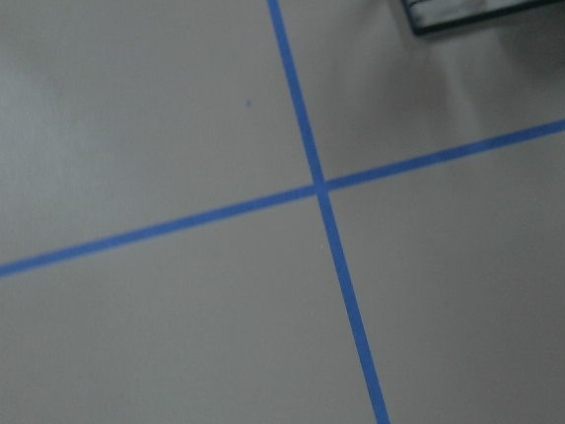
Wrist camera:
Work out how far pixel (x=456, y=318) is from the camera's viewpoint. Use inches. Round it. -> ~15 inches
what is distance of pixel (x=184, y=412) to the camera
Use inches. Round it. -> ~15 inches
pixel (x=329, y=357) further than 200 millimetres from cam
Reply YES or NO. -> YES
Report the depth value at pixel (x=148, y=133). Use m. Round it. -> ~0.42 metres
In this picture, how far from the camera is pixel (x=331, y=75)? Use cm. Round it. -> ~42 centimetres
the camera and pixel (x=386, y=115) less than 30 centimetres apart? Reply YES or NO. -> NO
